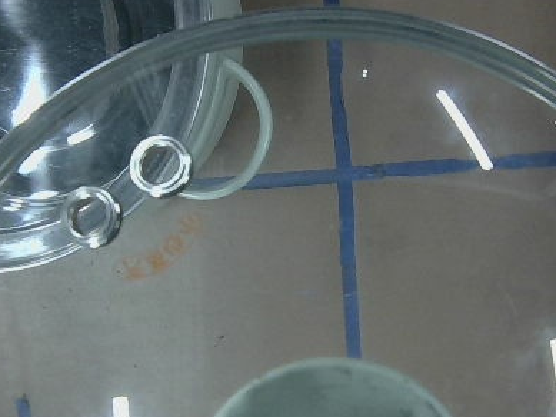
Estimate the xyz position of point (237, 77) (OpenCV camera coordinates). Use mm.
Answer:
(-20, -64, 332)

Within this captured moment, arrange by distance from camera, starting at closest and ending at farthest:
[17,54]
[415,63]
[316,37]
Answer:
[316,37] → [17,54] → [415,63]

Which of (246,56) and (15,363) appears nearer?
(246,56)

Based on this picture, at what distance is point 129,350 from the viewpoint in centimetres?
47.5

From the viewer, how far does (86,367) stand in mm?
479

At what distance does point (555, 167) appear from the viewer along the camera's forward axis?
0.441 meters

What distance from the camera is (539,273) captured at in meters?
0.454

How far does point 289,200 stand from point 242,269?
0.192 ft

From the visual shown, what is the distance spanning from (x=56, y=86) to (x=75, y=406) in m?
0.233

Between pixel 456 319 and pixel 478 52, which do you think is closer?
pixel 478 52

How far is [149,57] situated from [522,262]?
13.66 inches

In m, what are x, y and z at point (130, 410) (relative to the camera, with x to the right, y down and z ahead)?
(-0.108, 0.149, 0.483)

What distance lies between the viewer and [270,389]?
15.3 centimetres

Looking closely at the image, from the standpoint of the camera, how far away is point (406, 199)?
0.449 m

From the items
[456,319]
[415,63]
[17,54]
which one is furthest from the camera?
[456,319]

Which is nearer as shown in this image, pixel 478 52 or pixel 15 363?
pixel 478 52

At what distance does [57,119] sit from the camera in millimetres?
185

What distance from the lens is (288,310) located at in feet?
1.528

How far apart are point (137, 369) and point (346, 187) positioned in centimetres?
19.9

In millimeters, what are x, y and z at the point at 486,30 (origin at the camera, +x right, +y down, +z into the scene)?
(133, -113, 428)

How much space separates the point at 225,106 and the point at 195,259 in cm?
14.0

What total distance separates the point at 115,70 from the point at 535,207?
0.344 metres

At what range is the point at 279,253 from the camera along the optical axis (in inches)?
18.06
